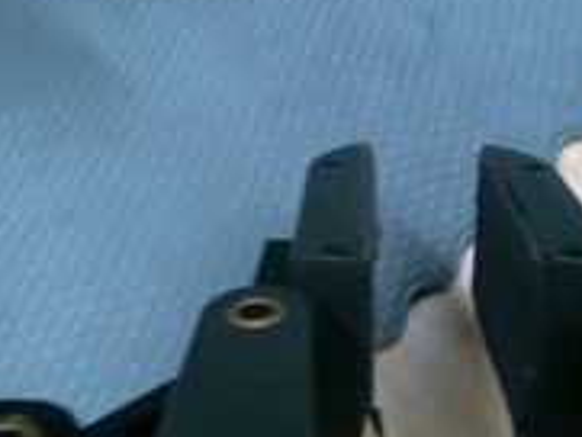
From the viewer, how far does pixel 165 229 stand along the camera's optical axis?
0.127 meters

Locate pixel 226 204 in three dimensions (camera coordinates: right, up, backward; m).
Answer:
(-0.011, 0.003, -0.128)

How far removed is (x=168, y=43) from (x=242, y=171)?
3.7 centimetres

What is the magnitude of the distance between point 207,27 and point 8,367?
0.077 metres

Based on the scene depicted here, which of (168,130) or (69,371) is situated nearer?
(69,371)

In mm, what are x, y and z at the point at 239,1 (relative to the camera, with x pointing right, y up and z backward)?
(-11, 47, -152)

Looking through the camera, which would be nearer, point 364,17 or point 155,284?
point 155,284

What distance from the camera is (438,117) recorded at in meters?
0.131

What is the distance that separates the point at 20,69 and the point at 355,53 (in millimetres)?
69

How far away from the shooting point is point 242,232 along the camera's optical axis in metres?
0.125

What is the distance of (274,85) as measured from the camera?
140 millimetres

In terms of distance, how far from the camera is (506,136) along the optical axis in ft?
0.418

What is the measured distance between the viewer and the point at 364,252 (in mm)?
75

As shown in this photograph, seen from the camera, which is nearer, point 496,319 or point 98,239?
point 496,319

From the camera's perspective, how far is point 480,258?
0.092 m

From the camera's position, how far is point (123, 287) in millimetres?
123

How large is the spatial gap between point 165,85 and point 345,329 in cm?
8.5

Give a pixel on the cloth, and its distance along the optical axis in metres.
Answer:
(252, 40), 0.146 metres
